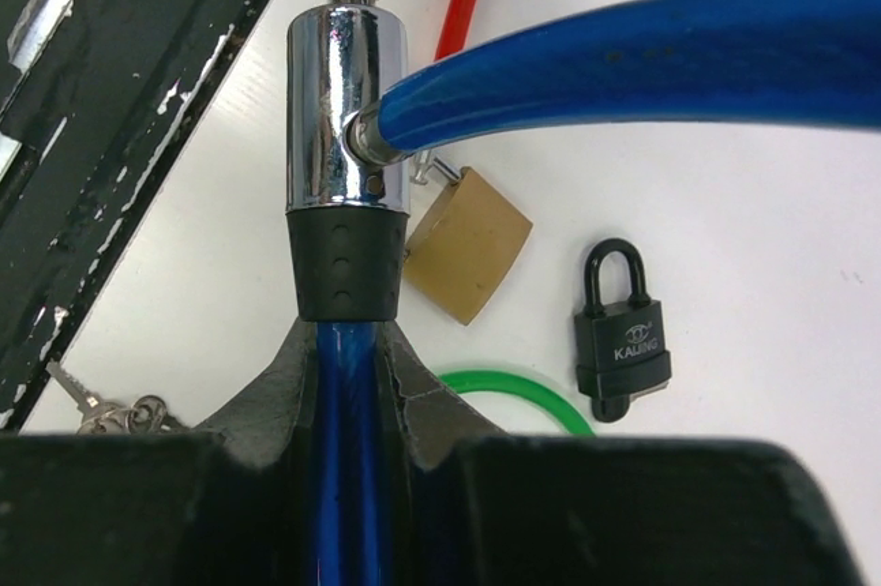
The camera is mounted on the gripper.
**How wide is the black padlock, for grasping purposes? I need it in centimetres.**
5.1cm.

